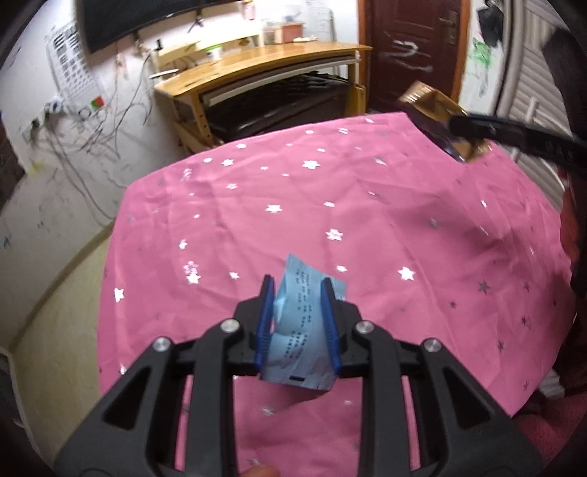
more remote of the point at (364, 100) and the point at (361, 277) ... point at (364, 100)
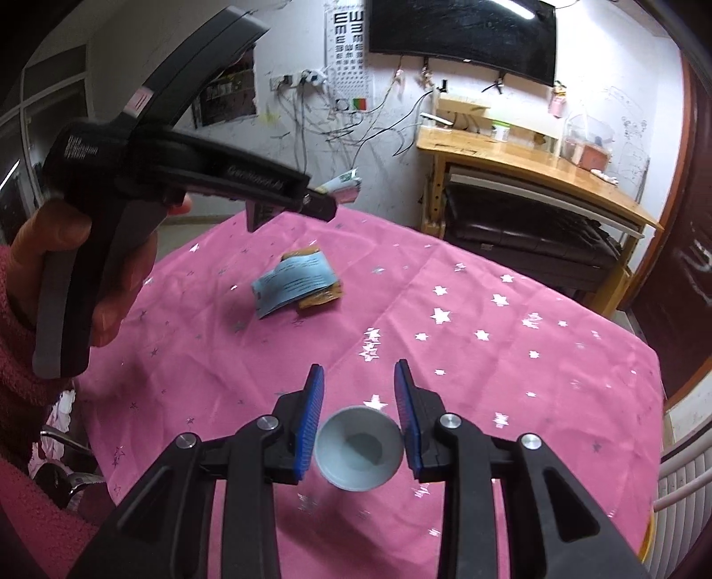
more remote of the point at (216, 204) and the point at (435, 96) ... point at (216, 204)
